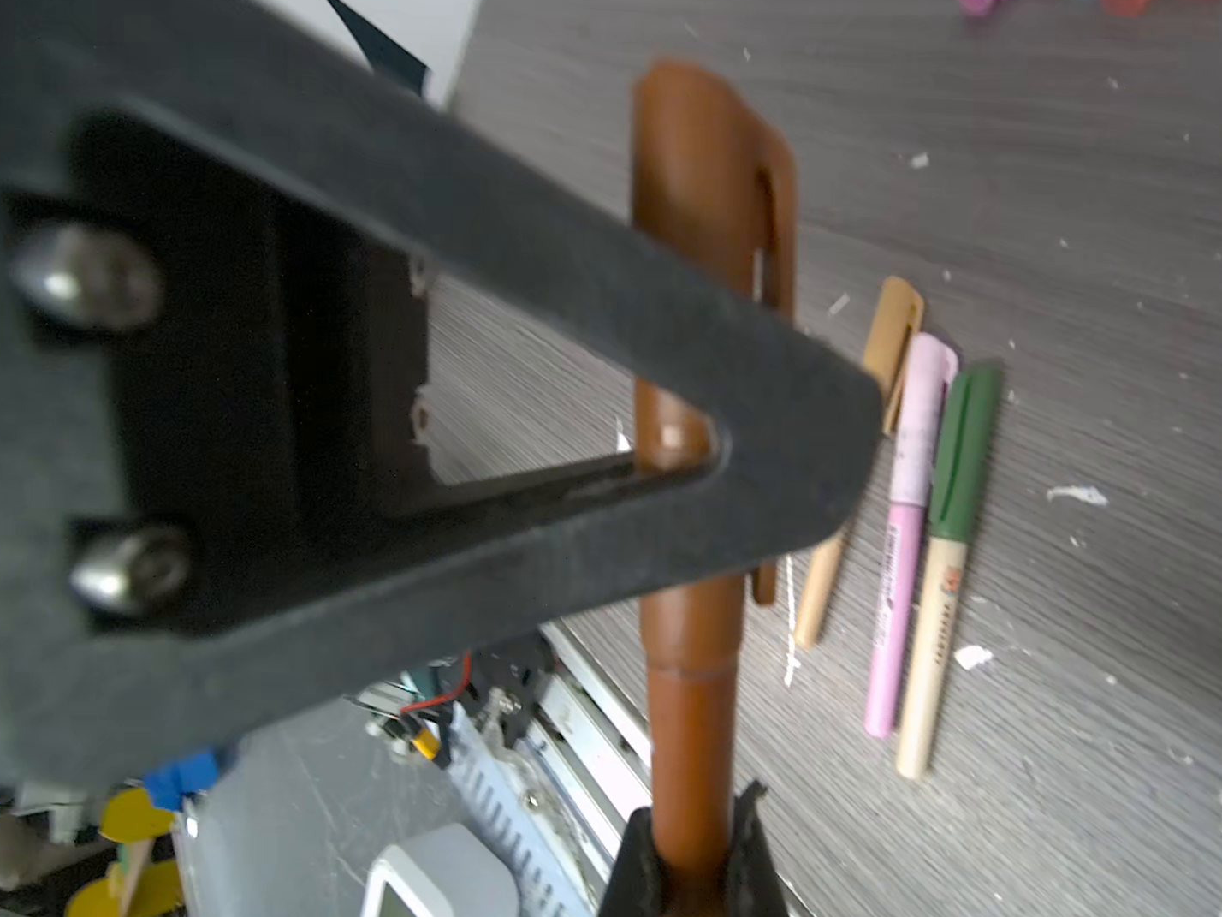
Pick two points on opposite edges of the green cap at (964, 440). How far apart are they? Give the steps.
True span ≈ 5.6 cm
Edge pixels: (949, 539), (977, 366)
Apparent span = sqrt((977 - 949)^2 + (539 - 366)^2) = 175 px
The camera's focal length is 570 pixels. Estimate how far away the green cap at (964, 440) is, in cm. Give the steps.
Depth = focal length * true span / apparent span = 570 * 5.6 / 175 = 18.2 cm
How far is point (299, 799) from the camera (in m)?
0.49
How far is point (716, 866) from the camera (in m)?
0.08
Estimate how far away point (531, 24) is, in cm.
39.3
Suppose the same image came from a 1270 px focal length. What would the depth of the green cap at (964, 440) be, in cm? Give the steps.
Depth = focal length * true span / apparent span = 1270 * 5.6 / 175 = 40.6 cm
